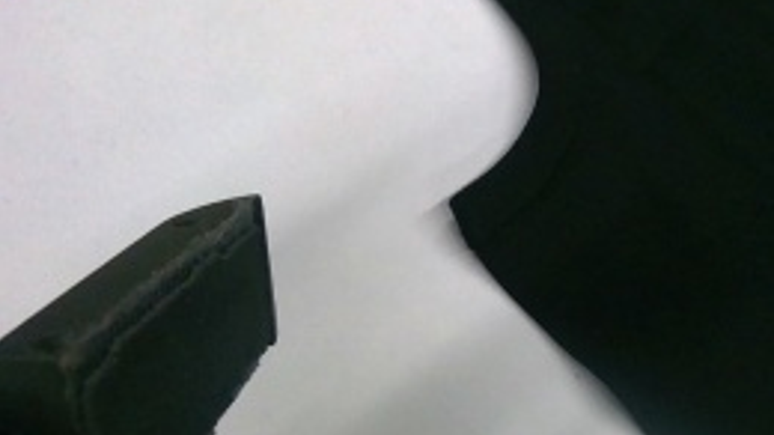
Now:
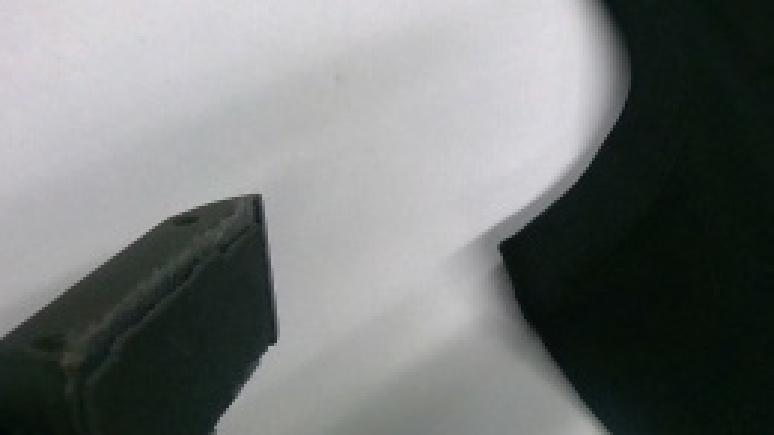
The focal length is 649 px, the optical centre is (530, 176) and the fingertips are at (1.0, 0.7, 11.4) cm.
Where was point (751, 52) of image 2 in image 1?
[632, 58]
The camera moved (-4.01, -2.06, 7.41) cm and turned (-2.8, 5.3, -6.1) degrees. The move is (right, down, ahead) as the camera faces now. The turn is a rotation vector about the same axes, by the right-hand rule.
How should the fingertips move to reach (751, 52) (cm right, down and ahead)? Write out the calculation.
Match in image 1: (632, 58)
Lens distortion: small
Without the rotation = (632, 58) rotated by (2.8, -5.3, 6.1) degrees = (586, 35)
Disparity in x = 586 - 751 = -165 px
Pixels from centre = 586 - 530 = 56 px
Depth = (focal length * move right - pixels from centre * move ahead) / disparity = (649 * (-4.01) - 56 * 7.41) / (-165) = (-2602.49 - 414.96) / (-165) = -3017.45 / (-165) = 18.3 cm
Right of the camera = (x - centre x) * depth / focal length = (751 - 530) * 18.3 / 649 = 6.2 cm
Down from the camera = (y - centre y) * depth / focal length = (52 - 176) * 18.3 / 649 = -3.5 cm
Offset = (right, down, depth) - fingertips = (6.2, -3.5, 18.3) - (1.0, 0.7, 11.4) = (5.2, -4.2, 6.9) cm
Is that point where the fingertips would close? no
